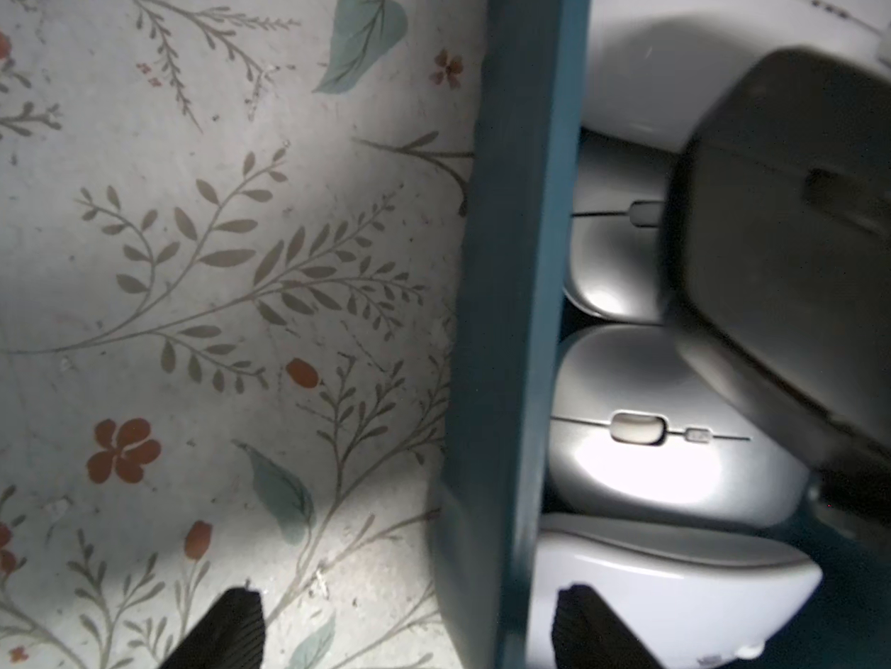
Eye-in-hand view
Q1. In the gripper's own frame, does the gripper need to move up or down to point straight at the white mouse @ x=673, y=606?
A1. Down

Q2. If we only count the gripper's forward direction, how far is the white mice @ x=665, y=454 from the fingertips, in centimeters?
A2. 4.5 centimeters

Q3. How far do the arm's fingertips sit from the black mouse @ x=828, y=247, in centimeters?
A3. 9.4 centimeters

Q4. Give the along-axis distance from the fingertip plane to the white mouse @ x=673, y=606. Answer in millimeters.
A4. 18 millimeters

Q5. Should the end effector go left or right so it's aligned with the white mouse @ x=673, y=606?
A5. Right

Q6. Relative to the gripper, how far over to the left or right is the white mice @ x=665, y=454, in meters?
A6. Right: 0.075 meters

